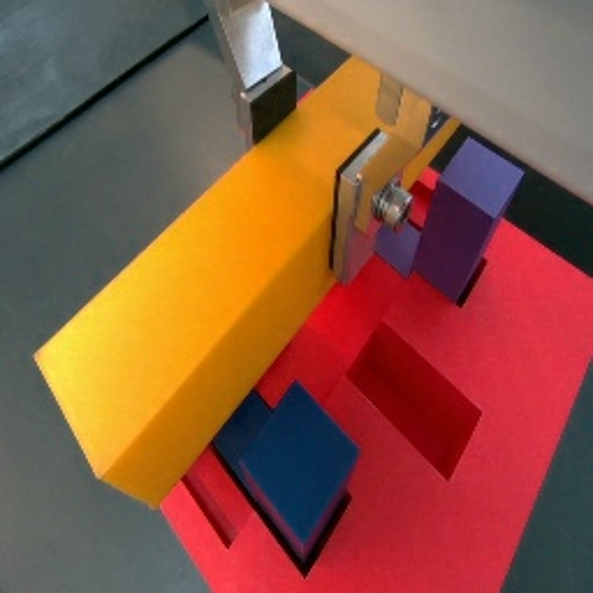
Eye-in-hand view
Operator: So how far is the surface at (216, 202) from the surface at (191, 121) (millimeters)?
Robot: 280 millimetres.
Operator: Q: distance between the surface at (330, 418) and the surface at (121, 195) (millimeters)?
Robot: 280 millimetres.
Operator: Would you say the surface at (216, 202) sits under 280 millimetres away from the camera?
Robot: Yes.
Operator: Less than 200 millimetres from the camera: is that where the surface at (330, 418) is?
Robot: Yes.
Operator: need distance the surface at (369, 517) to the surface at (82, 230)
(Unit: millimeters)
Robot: 290 millimetres.
